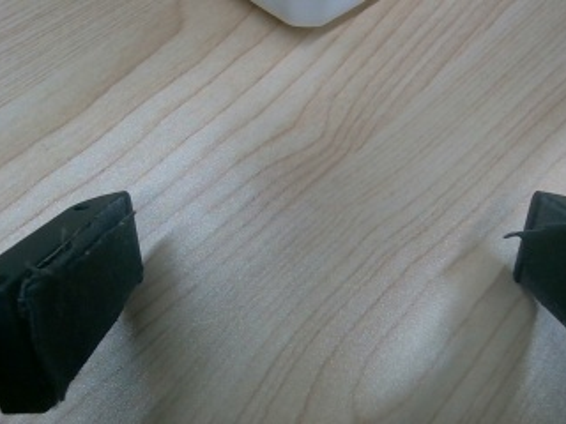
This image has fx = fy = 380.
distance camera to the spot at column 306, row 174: 4.4 in.
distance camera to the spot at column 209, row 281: 3.9 in.
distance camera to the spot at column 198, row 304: 3.8 in.
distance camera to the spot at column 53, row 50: 5.3 in.
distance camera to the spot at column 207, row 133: 4.6 in.
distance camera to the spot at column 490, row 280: 3.8 in.
